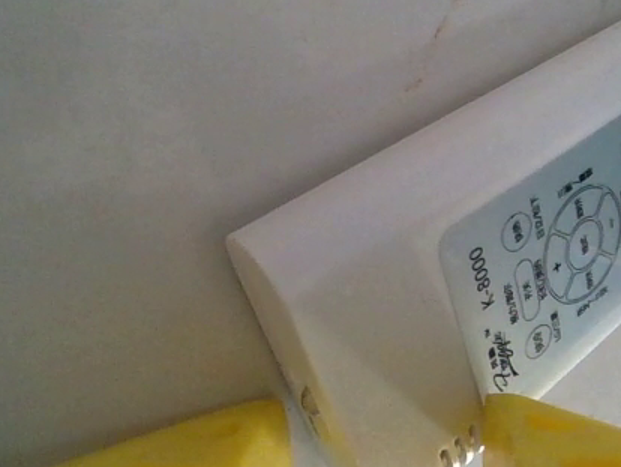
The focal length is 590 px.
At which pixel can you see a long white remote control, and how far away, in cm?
(384, 310), 7.7 cm

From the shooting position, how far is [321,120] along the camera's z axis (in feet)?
0.275

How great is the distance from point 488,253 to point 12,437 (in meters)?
0.065

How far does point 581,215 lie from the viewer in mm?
91

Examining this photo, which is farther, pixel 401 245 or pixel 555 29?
pixel 555 29

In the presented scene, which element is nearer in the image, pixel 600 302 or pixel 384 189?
pixel 384 189

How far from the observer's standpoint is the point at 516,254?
8.6cm

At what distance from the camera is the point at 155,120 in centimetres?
7.3

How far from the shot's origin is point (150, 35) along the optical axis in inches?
2.75

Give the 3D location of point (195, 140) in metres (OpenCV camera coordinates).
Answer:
(-0.014, -0.012, 0.076)

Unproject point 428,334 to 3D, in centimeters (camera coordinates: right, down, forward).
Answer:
(1.6, 1.4, 8.2)

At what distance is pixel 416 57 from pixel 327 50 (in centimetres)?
1.6

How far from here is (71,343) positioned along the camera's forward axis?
0.248ft

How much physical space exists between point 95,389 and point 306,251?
0.033 meters

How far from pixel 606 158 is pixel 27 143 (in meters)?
0.083

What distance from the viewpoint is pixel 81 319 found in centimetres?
7.5

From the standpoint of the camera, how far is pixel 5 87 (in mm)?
65
